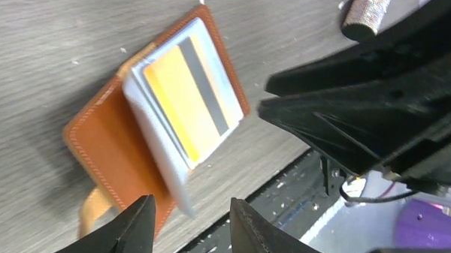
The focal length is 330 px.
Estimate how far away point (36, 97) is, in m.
0.185
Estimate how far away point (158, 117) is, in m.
0.231
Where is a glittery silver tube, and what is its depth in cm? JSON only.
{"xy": [361, 24], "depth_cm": 37.8}
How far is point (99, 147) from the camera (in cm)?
19.3
